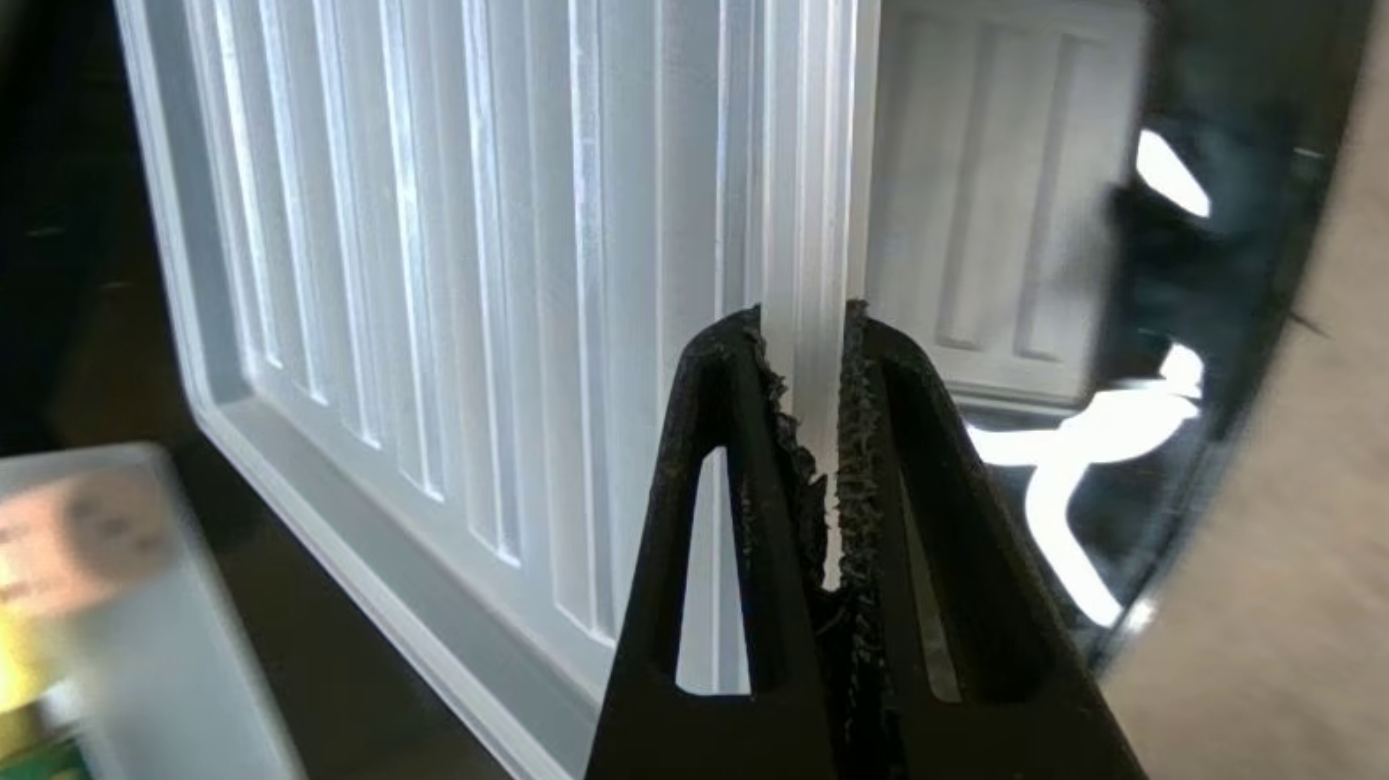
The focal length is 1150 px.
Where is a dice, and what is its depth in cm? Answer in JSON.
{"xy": [71, 542], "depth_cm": 43.0}
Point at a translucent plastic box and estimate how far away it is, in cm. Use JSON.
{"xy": [157, 697], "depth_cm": 43.9}
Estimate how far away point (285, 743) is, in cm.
48.8
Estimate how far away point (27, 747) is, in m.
0.49
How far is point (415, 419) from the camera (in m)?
0.25
